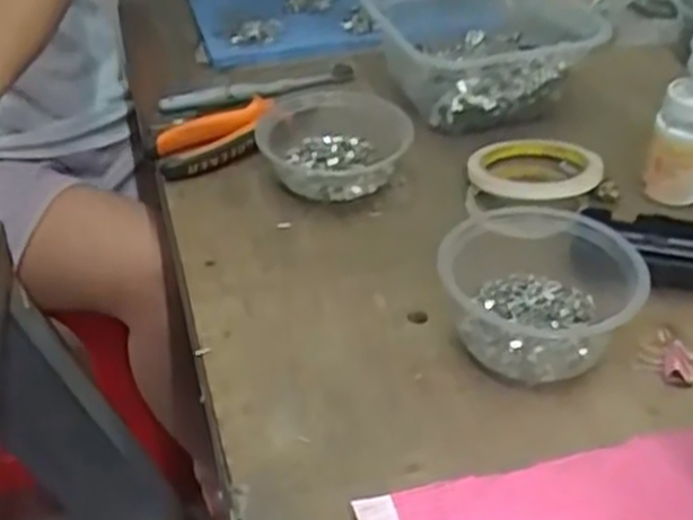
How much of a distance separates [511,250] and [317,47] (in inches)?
14.54

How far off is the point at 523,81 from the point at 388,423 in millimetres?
345

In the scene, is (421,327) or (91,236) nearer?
(421,327)

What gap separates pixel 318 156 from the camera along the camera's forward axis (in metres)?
0.69

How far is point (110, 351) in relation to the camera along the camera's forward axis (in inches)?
36.80

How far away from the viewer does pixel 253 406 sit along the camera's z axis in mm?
506

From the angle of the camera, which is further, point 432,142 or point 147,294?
point 147,294

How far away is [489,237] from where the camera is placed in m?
0.56

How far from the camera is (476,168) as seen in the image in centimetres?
67.6

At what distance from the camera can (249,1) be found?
1.02 metres

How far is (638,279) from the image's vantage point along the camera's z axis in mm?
504

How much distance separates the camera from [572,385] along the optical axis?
0.52 m

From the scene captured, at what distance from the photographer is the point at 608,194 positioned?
65.6 centimetres

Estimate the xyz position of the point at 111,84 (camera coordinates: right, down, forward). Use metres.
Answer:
(-0.272, -0.203, 1.019)

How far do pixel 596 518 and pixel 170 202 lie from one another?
39.4 centimetres

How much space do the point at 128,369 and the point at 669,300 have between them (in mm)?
591

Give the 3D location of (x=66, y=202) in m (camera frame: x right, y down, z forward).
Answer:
(-0.275, -0.056, 0.860)

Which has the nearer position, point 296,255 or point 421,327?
point 421,327

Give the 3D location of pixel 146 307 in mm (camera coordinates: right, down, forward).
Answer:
(-195, 46, 854)

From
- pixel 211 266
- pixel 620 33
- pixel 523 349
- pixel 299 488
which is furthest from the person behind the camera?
pixel 620 33

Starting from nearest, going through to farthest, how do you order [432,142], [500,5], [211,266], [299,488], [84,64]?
[299,488] < [211,266] < [432,142] < [500,5] < [84,64]

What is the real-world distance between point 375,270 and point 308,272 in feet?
0.15

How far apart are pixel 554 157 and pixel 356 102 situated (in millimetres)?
161
